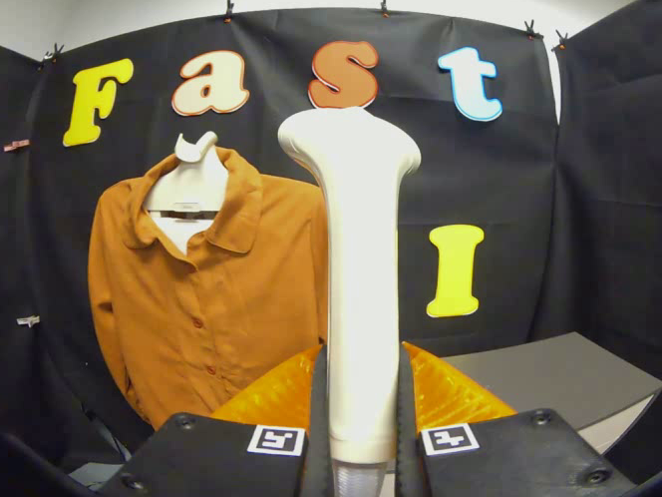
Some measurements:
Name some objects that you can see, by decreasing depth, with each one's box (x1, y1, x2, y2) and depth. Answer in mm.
- black curtain: [27, 8, 556, 446], 905 mm
- yellow letter: [427, 225, 484, 317], 897 mm
- blue letter: [438, 47, 502, 122], 883 mm
- orange letter: [308, 41, 378, 108], 853 mm
- yellow letter: [172, 50, 250, 116], 806 mm
- white clothes hanger: [144, 132, 229, 253], 430 mm
- orange shirt: [89, 147, 328, 428], 403 mm

